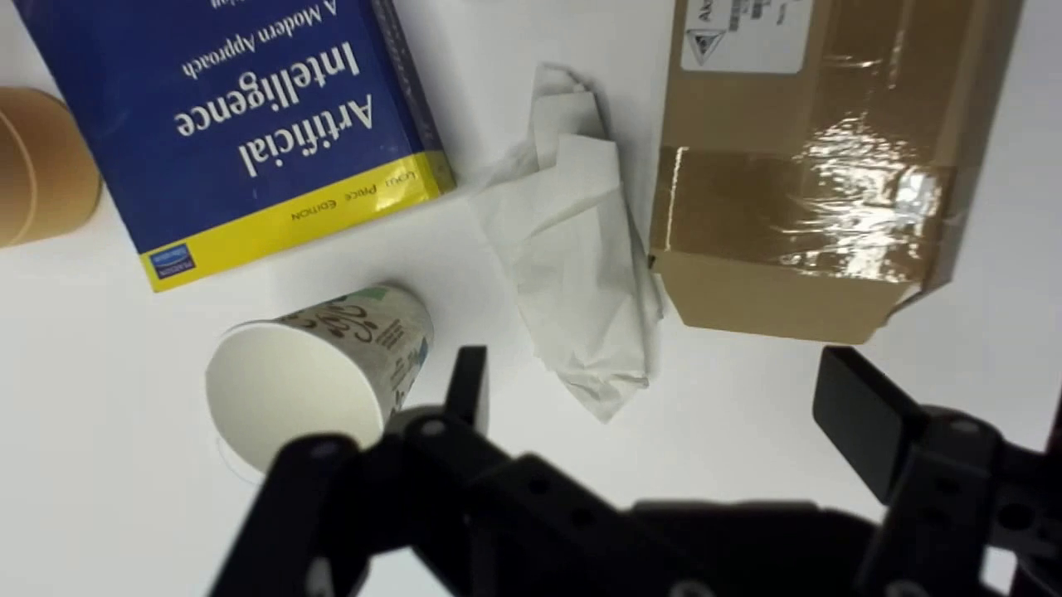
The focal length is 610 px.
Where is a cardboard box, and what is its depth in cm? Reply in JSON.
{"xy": [797, 198], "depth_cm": 27.9}
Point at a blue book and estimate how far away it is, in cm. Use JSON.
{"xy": [249, 125], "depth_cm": 31.7}
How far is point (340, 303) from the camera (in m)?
0.32
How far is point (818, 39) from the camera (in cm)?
25.4
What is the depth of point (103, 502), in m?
0.48
